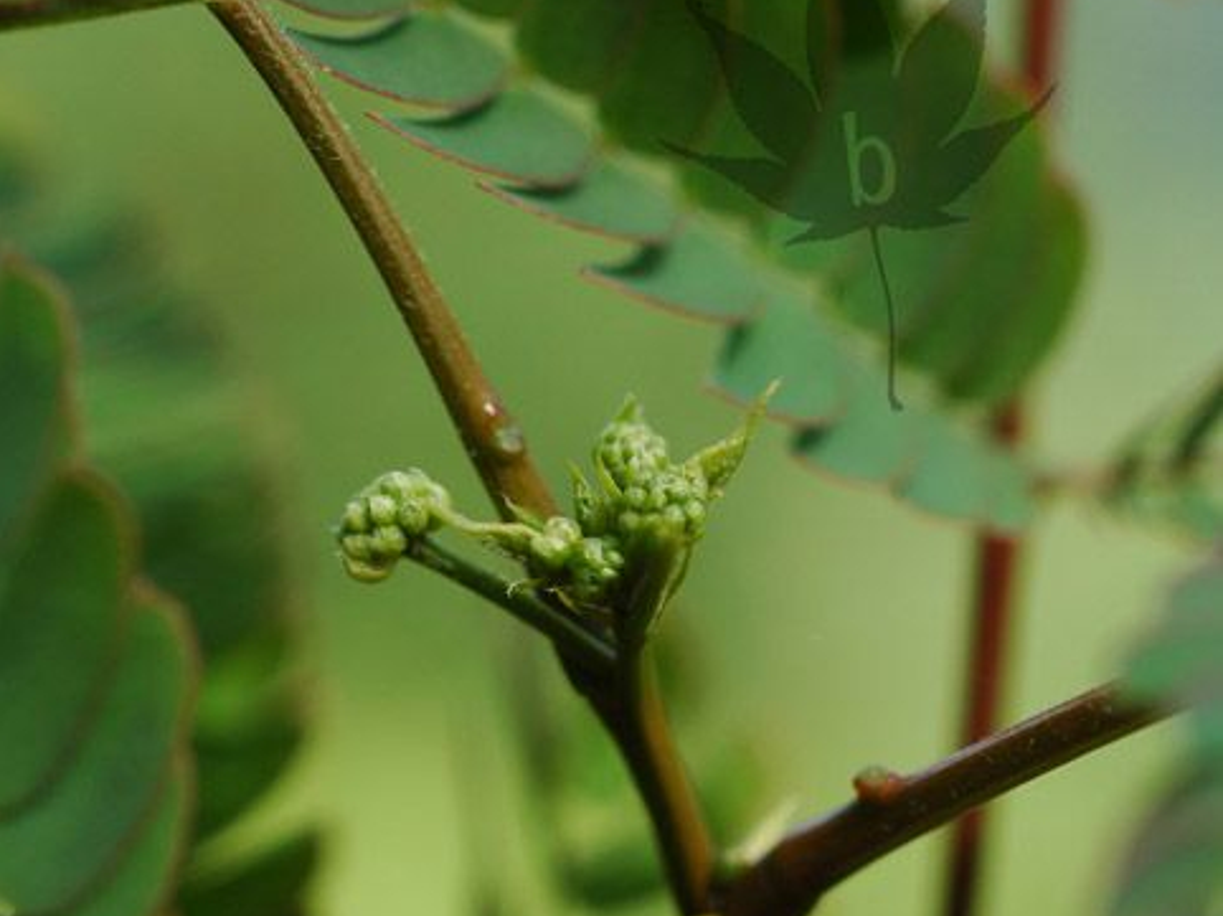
(1) Is the green flower bud cluster @ (582, 546) or the fern-like foliage @ (589, 36) the nearer one?
Solution: the green flower bud cluster
(2) depth from camera for the hairy stem @ (386, 252)
Give it in cm.
Solution: approximately 17.0 cm
(3) closer to camera: the reddish brown branch @ (919, 808) or the spot at (676, 267)?
Solution: the reddish brown branch @ (919, 808)
(4) How far is it from the reddish brown branch @ (919, 808) over to the fern-like foliage @ (589, 36), in cm?
Solution: approximately 5.2 cm
(5) How far is the spot at (569, 810) from me, looking through this camera, in cm?
Solution: approximately 28.0 cm
(6) Tell me the distance from the viewpoint to the spot at (714, 74). Give it in cm.
Solution: approximately 19.2 cm
(7) So how far away from us is the spot at (932, 353) in this picture, in cm?
Solution: approximately 22.9 cm
(8) The green flower bud cluster @ (582, 546) from the spot at (714, 74), distance, in cm?
Solution: approximately 3.9 cm
